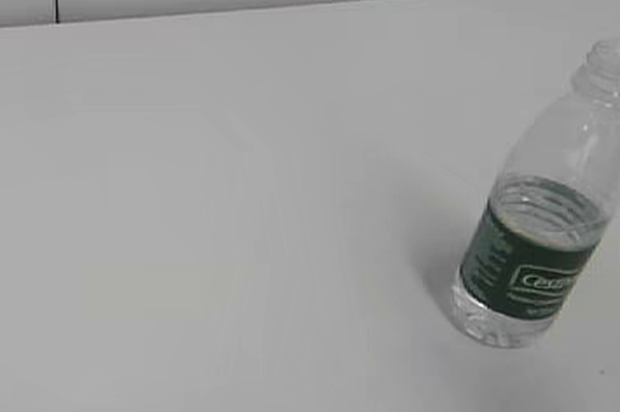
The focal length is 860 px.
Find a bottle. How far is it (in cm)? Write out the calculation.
Location: (561, 180)
Edges: (505, 165), (609, 220)
Size in the image = √((609 - 505)² + (220 - 165)²) = 118 px
Actual size ≈ 5.4 cm
Distance = focal length × actual size / size in the image = 860 × 5.4 / 118 = 39.4 cm
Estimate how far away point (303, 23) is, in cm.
72.4
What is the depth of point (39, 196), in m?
0.543
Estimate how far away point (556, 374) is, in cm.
46.7
